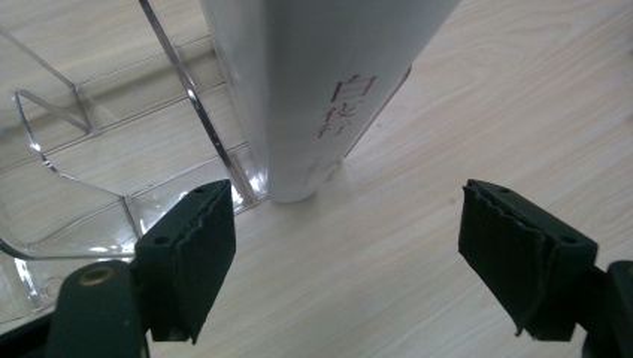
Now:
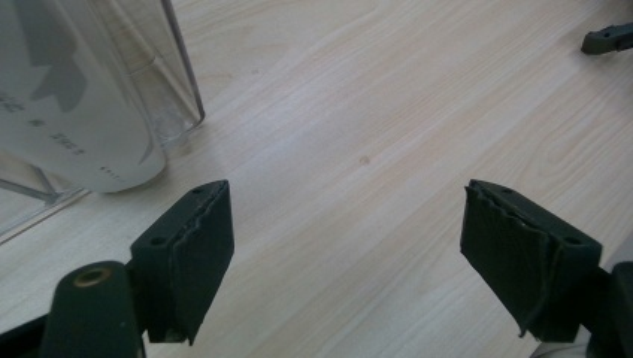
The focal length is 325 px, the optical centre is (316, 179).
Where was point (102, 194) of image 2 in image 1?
[272, 203]
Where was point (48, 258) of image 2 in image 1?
[240, 240]
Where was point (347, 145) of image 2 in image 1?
[439, 188]
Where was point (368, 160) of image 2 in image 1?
[454, 201]
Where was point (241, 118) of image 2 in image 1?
[366, 160]
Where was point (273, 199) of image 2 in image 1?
[384, 221]
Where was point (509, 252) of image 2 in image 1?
on the gripper
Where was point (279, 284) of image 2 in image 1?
[382, 282]
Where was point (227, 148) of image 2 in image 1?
[355, 180]
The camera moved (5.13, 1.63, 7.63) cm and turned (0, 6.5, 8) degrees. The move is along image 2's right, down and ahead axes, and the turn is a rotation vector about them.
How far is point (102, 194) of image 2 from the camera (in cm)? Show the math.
Same point in image 1: (272, 203)
Lens distortion: small
With the camera's turn undone = (272, 203) rotated by (0, -6.5, -8) degrees = (238, 212)
Disparity in x = 238 - 102 = 136 px
Pixels from centre = 238 - 316 = -78 px
Depth = (focal length · move right - pixels from centre · move ahead) / disparity = (325 · 5.13 - (-78) · 7.63) / 136 = (1667.25 - (-595.14)) / 136 = 2262.39 / 136 = 16.6 cm
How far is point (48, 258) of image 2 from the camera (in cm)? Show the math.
Same point in image 1: (240, 240)
Lens distortion: small
With the camera's turn undone = (240, 240) rotated by (0, -6.5, -8) degrees = (210, 255)
Disparity in x = 210 - 48 = 162 px
Pixels from centre = 210 - 316 = -106 px
Depth = (focal length · move right - pixels from centre · move ahead) / disparity = (325 · 5.13 - (-106) · 7.63) / 162 = (1667.25 - (-808.78)) / 162 = 2476.03 / 162 = 15.3 cm
